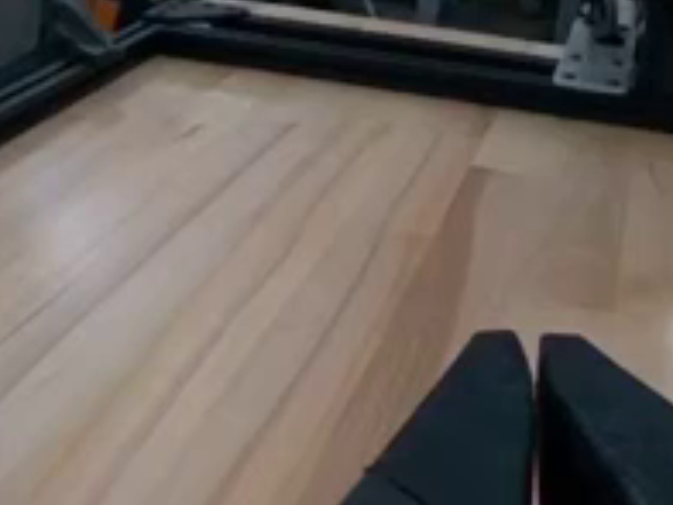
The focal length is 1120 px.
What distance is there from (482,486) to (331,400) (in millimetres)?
347

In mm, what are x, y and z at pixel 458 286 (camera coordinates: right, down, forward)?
(56, 16, 506)

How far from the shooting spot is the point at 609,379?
9.3 centimetres

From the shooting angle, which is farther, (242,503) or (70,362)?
(70,362)

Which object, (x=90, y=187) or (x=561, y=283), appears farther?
(x=90, y=187)

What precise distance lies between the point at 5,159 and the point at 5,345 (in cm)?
19.6

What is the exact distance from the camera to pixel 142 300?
47.8cm

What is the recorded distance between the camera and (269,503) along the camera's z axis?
0.364 meters

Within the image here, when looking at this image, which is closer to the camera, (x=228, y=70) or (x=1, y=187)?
(x=1, y=187)

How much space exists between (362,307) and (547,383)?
391 millimetres

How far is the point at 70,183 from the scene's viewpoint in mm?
588

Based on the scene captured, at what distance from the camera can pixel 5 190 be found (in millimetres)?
574

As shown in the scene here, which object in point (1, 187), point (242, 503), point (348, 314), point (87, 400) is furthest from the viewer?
point (1, 187)

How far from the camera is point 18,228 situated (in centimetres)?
53.4

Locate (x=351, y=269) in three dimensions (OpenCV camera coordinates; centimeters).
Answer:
(0.8, 0.8, 51.5)

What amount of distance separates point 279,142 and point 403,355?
0.241 meters

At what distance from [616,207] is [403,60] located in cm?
23.0

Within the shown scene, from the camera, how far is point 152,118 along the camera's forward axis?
26.87 inches

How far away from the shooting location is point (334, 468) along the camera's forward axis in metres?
0.381

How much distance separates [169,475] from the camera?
374mm

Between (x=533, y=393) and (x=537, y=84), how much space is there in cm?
67.1

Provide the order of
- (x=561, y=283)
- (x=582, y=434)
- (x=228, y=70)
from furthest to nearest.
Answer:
1. (x=228, y=70)
2. (x=561, y=283)
3. (x=582, y=434)

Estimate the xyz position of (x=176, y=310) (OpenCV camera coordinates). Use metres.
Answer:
(-0.065, 0.024, 0.474)
